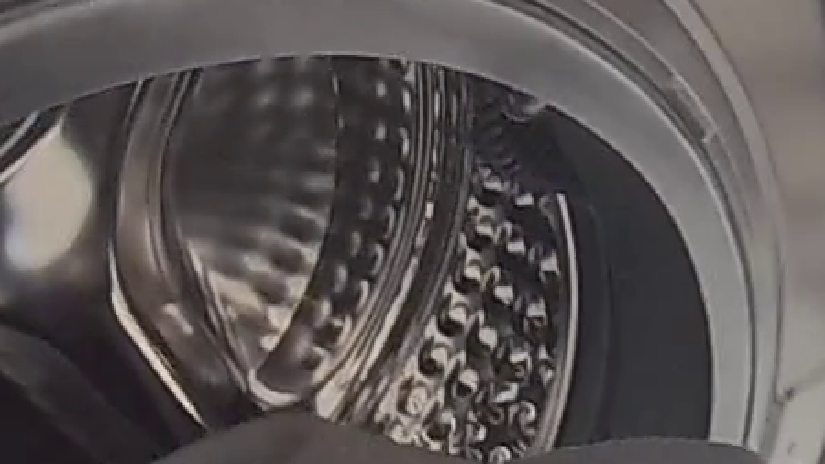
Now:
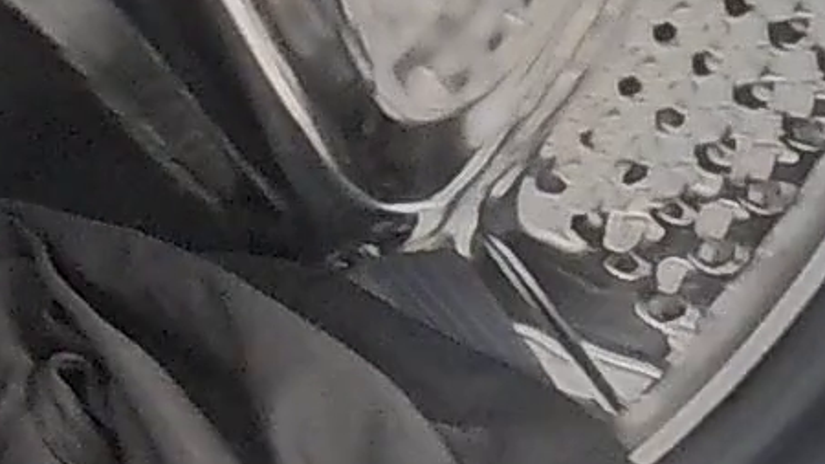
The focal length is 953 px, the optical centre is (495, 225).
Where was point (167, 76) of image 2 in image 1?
[99, 399]
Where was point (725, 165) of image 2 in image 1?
[493, 420]
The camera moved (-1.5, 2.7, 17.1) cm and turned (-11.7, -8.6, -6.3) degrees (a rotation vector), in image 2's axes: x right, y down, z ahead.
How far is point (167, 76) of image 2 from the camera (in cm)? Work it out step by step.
Same point in image 1: (99, 399)
Lens distortion: too large to triangulate
Depth ≈ 32.1 cm
